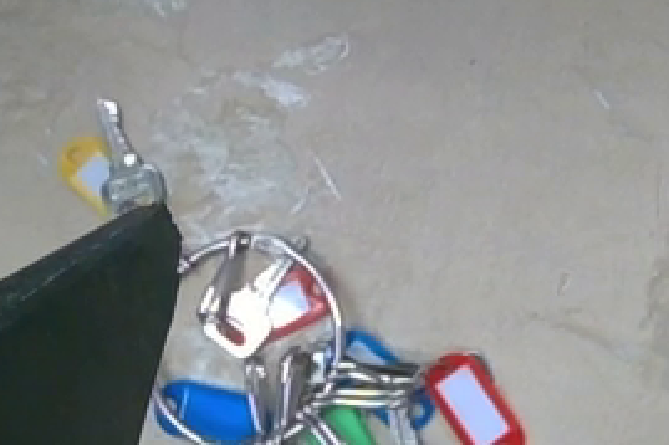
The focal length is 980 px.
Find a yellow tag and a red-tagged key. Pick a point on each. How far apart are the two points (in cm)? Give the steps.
Yellow tag: pixel (83, 160), depth ≈ 40.9 cm
Red-tagged key: pixel (461, 384), depth ≈ 37.5 cm
Offset across the image ≈ 18.0 cm
Depth offset = 40.9 − 37.5 = 3.4 cm
Total distance = √(offset across the image² + depth offset²) = √(18.0² + 3.4²) = 18.3 cm
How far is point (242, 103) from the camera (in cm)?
40.5
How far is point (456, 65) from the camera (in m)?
0.398
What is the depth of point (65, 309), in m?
0.112
